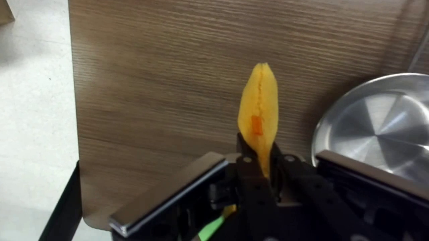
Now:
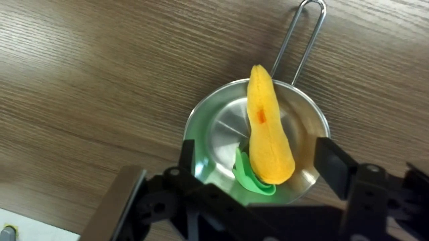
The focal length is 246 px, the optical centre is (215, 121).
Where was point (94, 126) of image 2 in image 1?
[208, 148]
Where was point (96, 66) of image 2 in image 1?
[210, 91]
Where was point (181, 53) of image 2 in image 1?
[299, 64]
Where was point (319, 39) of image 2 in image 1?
out of view
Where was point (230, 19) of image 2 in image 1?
[354, 23]
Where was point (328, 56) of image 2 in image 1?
out of view
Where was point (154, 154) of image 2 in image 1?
hidden
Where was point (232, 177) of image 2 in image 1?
hidden
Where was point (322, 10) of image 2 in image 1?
out of view
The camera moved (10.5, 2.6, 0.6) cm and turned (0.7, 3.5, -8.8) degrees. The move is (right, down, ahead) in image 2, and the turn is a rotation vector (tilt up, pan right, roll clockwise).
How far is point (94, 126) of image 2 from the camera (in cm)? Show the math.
Match in image 1: (208, 148)
Lens distortion: small
With the camera's turn undone = (208, 148) rotated by (-0.7, -3.5, 8.8) degrees = (189, 149)
Parallax in x = 189 - 94 = 95 px
Pixels from centre = 189 - 215 = -26 px
Depth = (focal length * move right - pixels from centre * move ahead) / parallax = (246 * 10.5 - (-26) * 0.6) / 95 = (2583 - (-15.6)) / 95 = 2598.6 / 95 = 27.4 cm
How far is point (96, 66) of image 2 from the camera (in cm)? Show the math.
Match in image 1: (210, 91)
Lens distortion: small
With the camera's turn undone = (210, 91) rotated by (-0.7, -3.5, 8.8) degrees = (199, 92)
Parallax in x = 199 - 96 = 103 px
Pixels from centre = 199 - 215 = -16 px
Depth = (focal length * move right - pixels from centre * move ahead) / parallax = (246 * 10.5 - (-16) * 0.6) / 103 = (2583 - (-9.6)) / 103 = 2592.6 / 103 = 25.2 cm
